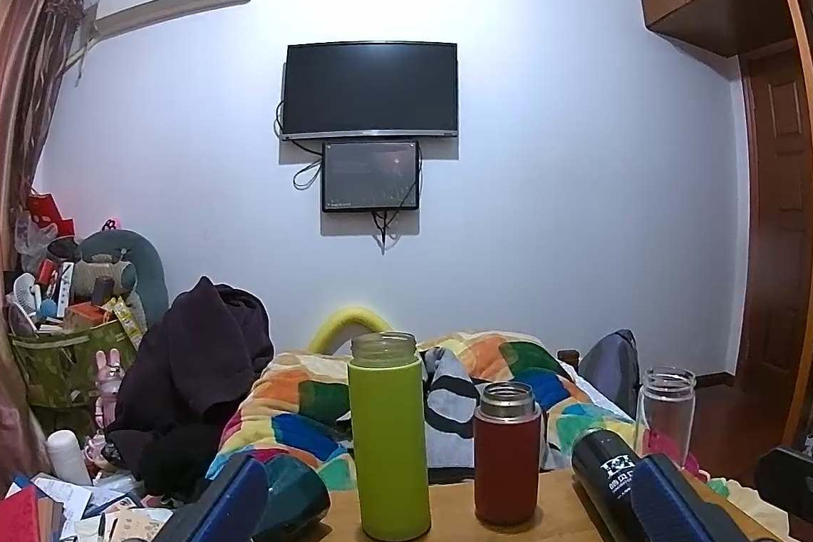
1. Is the dark teal cup at 290,510 the wrong answer to 'which is more to the left in this image, the dark teal cup at 290,510 or the red cup at 508,453?'
No
2. Should a gripper that must stay clear of the red cup at 508,453 avoid moving left from the dark teal cup at 290,510, as seen by the camera?
No
